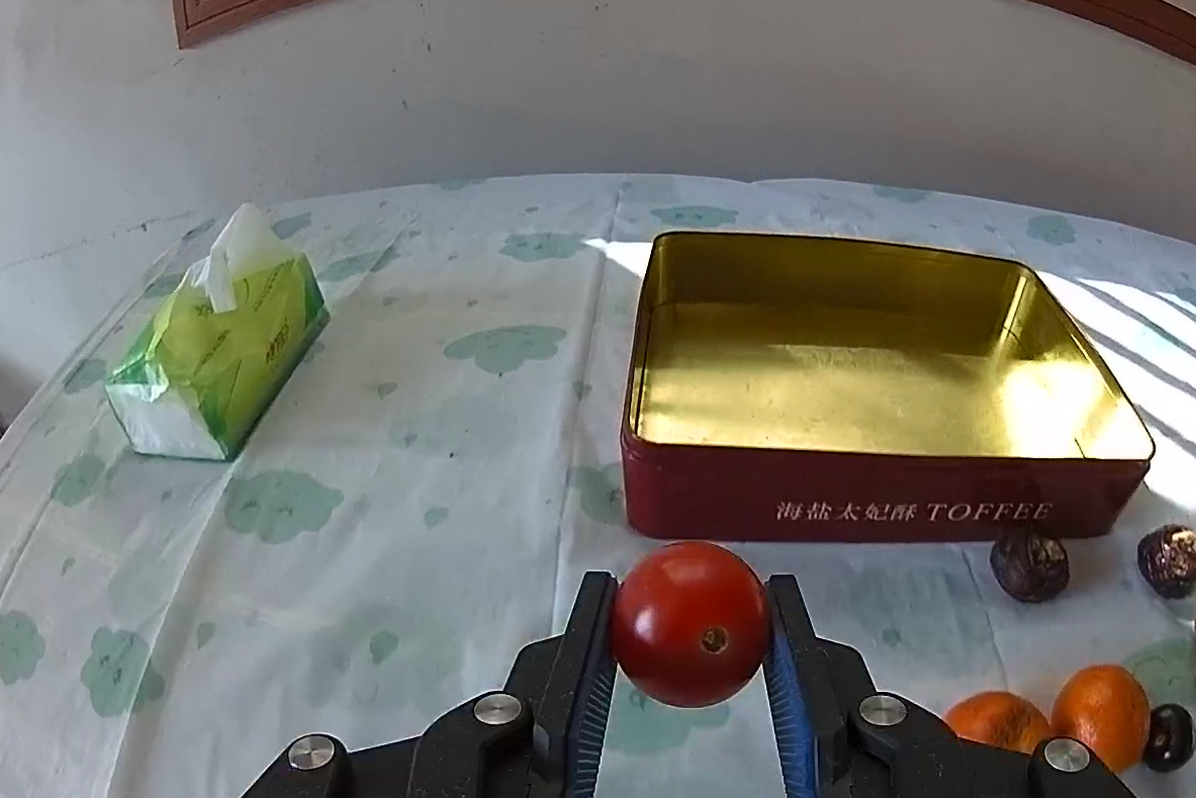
**For a two-finger grasp, how wide is the red tomato?**
2.7 centimeters

**Does the red tomato or the green tissue box sit farther from the camera?**
the green tissue box

**Estimate depth: the open red toffee tin.**
22.7 centimeters

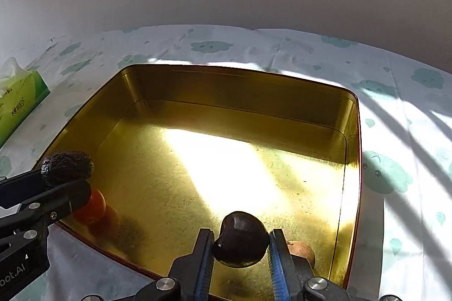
**For a two-finger grasp, how wide is the smooth dark round fruit at pixel x=240, y=239?**
2.3 centimeters

**Does the wrinkled fruit at pixel x=67, y=166 or the smooth dark round fruit at pixel x=240, y=239 sit farther from the camera?**
the wrinkled fruit

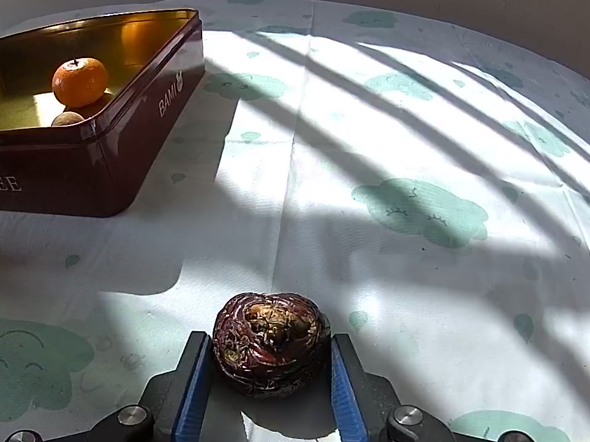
**For a two-finger grasp, how wide is the reddish-brown wrinkled fruit?**
3.5 centimeters

**Does the reddish-brown wrinkled fruit or the cloud-print tablecloth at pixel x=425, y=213 sit farther from the camera?**
the cloud-print tablecloth

